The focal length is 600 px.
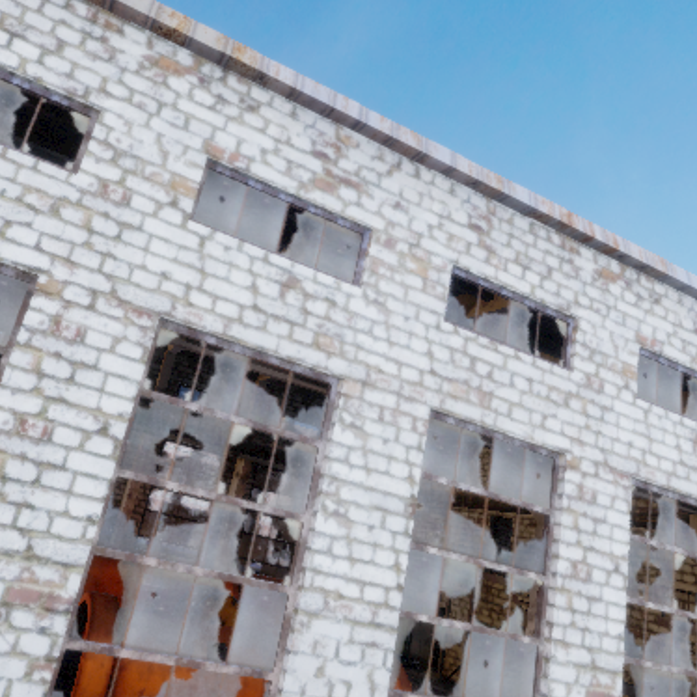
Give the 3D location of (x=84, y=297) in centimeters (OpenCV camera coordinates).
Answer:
(-342, -67, 726)

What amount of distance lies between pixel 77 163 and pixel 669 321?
11619 mm

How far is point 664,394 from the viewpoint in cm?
2027

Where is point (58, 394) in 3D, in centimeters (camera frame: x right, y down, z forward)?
(-359, 56, 692)

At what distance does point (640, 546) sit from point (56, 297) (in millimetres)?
19452

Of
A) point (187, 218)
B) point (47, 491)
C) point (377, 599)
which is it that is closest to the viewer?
point (47, 491)

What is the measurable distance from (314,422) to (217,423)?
4.92 meters

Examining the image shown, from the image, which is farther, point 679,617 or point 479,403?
point 679,617

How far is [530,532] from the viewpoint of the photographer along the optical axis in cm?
2397

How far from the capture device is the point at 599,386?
11762 millimetres

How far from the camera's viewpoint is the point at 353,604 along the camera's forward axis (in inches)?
335

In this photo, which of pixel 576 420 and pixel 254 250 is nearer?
pixel 254 250

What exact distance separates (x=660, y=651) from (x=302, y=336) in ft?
53.7

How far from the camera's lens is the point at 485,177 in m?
10.9

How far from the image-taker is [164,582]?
20116 millimetres

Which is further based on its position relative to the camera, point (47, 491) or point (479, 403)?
point (479, 403)

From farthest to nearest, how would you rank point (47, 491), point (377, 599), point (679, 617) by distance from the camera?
point (679, 617) → point (377, 599) → point (47, 491)

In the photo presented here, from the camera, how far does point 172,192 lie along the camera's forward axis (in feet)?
26.6

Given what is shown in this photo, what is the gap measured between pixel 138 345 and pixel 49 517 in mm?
2345

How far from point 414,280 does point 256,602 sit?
53.1 feet

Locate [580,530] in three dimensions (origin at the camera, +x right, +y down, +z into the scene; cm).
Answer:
(381, 305, 1092)

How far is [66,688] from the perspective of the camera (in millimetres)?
9444

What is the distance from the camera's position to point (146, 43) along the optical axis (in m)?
8.25
